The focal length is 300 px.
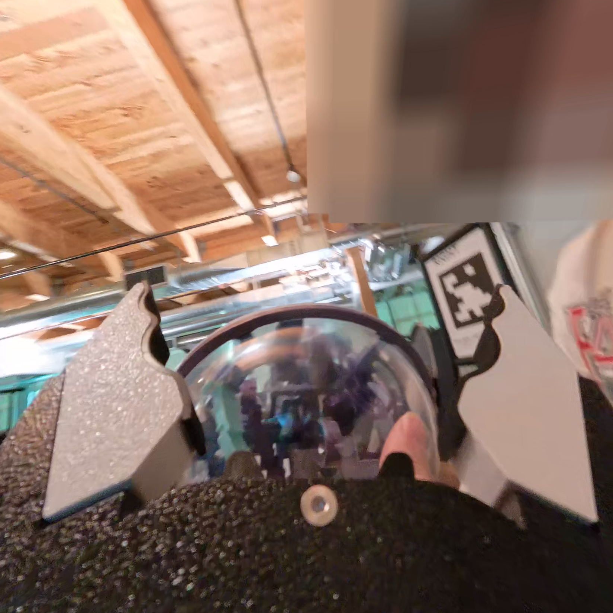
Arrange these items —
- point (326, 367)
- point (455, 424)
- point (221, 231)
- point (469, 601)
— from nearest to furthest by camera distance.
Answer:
point (469, 601), point (455, 424), point (326, 367), point (221, 231)

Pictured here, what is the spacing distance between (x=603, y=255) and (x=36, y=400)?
0.403m

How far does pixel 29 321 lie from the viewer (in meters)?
4.558

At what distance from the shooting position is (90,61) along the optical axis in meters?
2.204

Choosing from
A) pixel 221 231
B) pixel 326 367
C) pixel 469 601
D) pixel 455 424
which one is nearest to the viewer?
pixel 469 601

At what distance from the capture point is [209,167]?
3379mm

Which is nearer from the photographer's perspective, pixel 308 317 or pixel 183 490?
pixel 183 490

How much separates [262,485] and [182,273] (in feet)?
14.792

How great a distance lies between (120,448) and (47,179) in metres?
4.266

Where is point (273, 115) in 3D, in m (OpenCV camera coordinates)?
(-0.297, -1.813, 2.809)

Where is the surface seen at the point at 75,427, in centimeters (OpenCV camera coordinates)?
(-5.1, 2.7, 7.0)

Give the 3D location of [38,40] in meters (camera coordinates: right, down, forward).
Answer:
(-1.767, -1.767, 2.042)

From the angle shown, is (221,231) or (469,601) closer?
(469,601)

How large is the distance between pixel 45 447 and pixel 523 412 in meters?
0.105

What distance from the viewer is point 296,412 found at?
0.148 metres

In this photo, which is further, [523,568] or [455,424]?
[455,424]

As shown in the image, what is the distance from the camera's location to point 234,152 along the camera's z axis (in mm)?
3257

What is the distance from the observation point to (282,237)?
475.1 cm

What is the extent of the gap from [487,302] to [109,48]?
2.951 metres

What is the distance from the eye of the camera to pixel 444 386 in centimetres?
109.1

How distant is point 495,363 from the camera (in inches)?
3.20

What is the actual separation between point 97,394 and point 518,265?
4.208 m

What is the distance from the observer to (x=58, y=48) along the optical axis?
6.890ft
